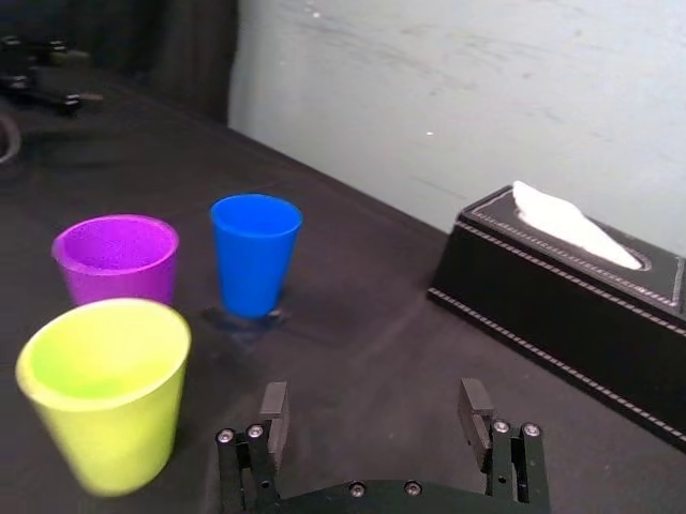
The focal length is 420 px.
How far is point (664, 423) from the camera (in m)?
0.31
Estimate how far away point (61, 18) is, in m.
0.76
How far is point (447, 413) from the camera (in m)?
0.30
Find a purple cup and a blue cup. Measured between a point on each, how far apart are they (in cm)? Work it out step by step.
Purple cup: at (118, 256), depth: about 28.2 cm
Blue cup: at (255, 225), depth: about 35.1 cm
Difference in the image plane: about 8.2 cm
Depth difference = 35.1 - 28.2 = 6.9 cm
Distance = sqrt(difference in the image plane^2 + depth difference^2) = sqrt(8.2^2 + 6.9^2) = 10.7 cm
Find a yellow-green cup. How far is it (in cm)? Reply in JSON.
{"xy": [101, 369], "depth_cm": 21.2}
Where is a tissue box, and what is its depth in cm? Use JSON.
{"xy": [604, 323], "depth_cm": 31.3}
